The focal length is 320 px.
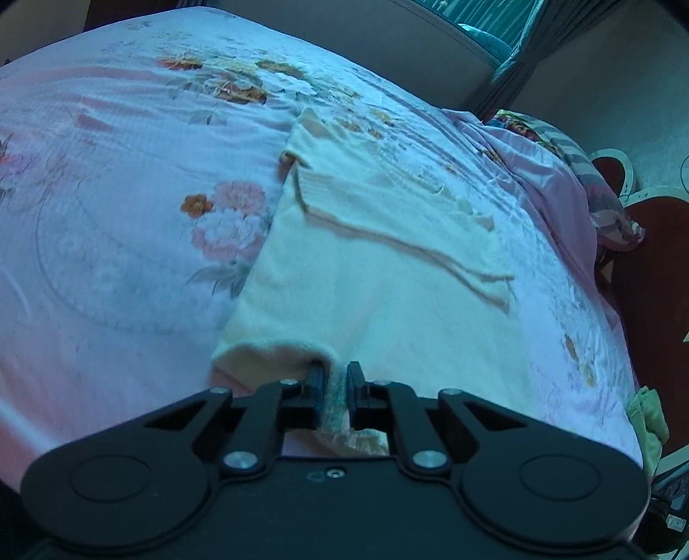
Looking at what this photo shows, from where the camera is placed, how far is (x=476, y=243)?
1.614 ft

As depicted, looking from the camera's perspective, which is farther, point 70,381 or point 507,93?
point 507,93

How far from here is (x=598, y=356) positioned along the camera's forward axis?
0.596 m

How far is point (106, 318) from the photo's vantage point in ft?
0.560

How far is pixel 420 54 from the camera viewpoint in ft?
4.902

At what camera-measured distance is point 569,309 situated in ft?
2.013

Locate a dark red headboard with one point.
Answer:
(646, 275)

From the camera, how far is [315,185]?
1.152 ft

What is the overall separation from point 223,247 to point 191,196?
6.8 cm

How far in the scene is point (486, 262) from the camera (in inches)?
18.53

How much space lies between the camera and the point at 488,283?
0.437 m

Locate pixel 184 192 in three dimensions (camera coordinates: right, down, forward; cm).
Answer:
(-14.3, -9.3, 26.7)

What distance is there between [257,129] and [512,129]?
106.4 cm

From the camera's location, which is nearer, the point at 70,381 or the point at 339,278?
the point at 70,381

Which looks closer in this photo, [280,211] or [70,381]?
[70,381]

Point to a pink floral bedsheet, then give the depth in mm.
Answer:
(107, 241), 202 mm

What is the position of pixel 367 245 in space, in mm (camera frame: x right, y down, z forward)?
(33, -50, 343)

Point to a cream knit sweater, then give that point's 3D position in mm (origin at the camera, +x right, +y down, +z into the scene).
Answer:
(379, 275), at (44, -16, 323)

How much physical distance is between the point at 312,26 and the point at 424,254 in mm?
1798

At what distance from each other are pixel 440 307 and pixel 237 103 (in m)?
0.417
